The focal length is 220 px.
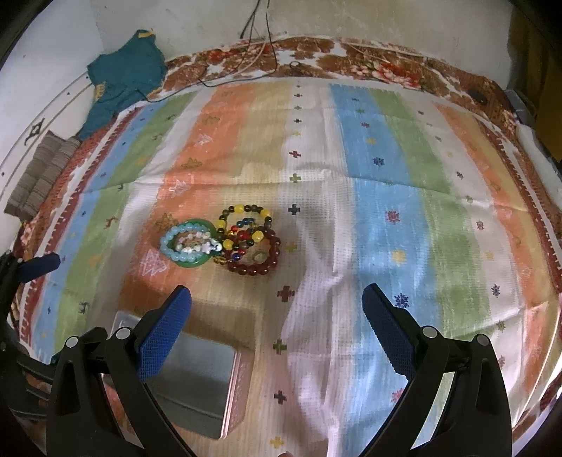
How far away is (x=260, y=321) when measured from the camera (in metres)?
0.223

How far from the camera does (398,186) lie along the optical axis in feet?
0.957

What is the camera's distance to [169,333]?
8.0 centimetres

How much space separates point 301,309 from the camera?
0.712 ft

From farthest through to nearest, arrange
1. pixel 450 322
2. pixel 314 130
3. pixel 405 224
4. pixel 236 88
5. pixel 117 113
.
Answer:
pixel 117 113 > pixel 236 88 > pixel 314 130 > pixel 405 224 > pixel 450 322

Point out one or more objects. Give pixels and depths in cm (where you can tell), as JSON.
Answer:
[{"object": "dark red bead bracelet", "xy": [260, 258]}, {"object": "empty metal tin", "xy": [200, 383]}, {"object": "striped cloth", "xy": [386, 196], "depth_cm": 28.5}]

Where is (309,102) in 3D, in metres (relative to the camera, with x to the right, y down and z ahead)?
(0.067, -0.294, 0.434)

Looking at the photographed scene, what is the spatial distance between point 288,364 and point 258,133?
0.380 meters

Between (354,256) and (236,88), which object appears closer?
(354,256)

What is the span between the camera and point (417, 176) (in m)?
0.307

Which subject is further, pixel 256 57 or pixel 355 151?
pixel 256 57

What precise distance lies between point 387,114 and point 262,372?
0.540 metres

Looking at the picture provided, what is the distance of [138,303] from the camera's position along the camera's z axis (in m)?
0.232

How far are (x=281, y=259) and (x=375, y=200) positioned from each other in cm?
15.5

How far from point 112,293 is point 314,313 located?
282 millimetres

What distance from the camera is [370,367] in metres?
0.180

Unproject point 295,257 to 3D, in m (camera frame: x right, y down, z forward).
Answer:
(0.018, 0.032, 0.254)

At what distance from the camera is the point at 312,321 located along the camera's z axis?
211mm
